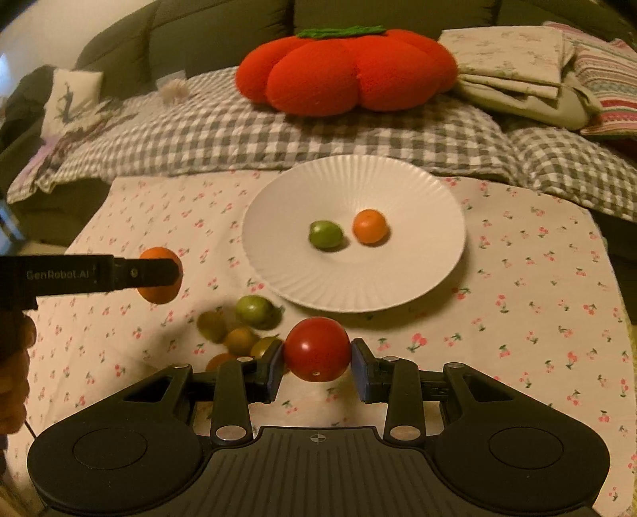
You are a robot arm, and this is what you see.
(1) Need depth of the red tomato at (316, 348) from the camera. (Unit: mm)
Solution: 130
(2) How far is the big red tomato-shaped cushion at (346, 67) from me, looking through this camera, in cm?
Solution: 31.1
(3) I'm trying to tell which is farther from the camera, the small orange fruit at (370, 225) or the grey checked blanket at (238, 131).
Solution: grey checked blanket
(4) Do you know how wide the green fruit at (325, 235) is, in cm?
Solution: 3.3
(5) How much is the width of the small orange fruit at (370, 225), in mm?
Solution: 35
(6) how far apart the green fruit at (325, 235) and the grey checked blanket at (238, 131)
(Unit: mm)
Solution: 254
